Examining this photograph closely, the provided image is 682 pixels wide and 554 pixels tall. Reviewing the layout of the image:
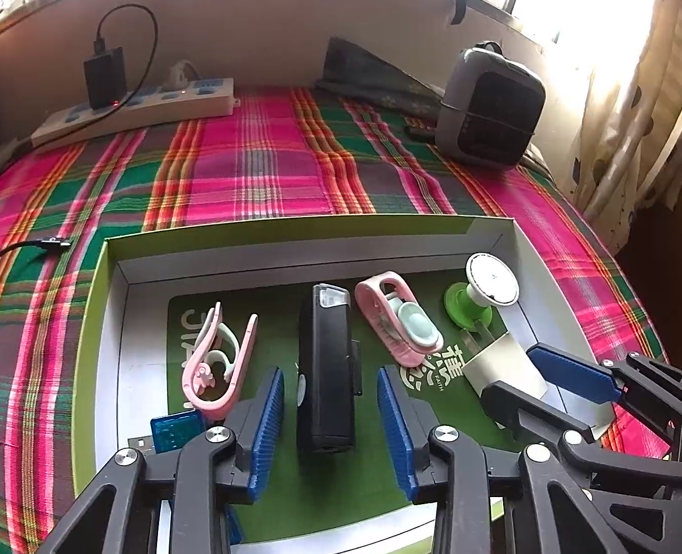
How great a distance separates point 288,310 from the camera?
6.01 inches

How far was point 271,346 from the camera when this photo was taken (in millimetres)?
139

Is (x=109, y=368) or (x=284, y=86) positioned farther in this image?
(x=284, y=86)

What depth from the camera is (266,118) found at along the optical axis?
299mm

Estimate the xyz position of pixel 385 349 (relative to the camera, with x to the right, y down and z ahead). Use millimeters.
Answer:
(22, 35, 150)

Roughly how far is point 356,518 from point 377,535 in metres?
0.01

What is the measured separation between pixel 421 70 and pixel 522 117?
0.20 metres

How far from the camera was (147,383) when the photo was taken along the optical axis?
114 mm

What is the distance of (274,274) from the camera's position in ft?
0.53

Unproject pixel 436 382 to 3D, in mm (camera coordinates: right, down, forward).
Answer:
(48, 51, 143)

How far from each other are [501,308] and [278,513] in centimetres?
17.1

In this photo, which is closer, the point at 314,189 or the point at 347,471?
the point at 347,471

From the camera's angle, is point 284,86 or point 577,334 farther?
point 284,86

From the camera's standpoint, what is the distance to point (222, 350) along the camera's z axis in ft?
0.42

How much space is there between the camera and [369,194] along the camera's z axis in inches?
9.26

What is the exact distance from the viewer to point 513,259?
19.2 cm

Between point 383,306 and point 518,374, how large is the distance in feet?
0.25

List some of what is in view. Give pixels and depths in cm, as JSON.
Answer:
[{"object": "box", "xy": [95, 304], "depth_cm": 10.2}, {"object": "black flashlight", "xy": [327, 365], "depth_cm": 11.0}]
